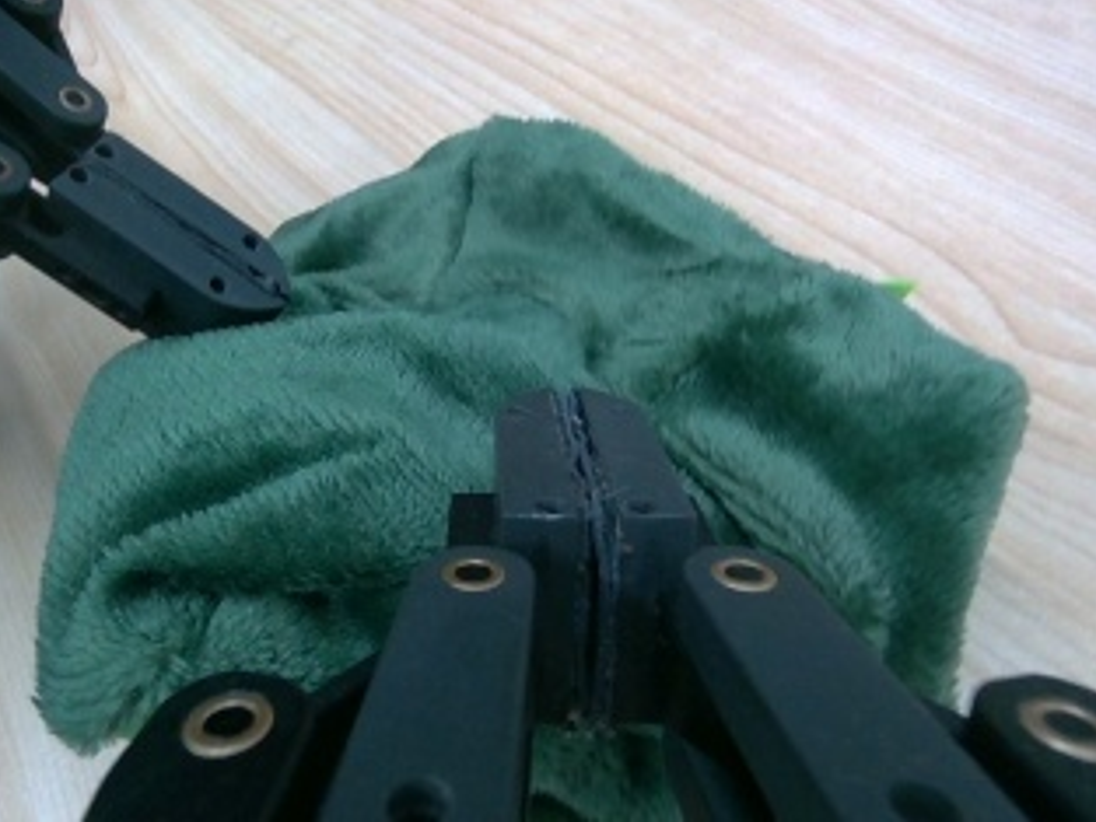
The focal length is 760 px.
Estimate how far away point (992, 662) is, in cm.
14.6
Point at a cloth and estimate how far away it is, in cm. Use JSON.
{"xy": [523, 271], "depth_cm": 15.7}
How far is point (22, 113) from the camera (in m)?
0.130
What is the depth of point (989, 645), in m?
0.147
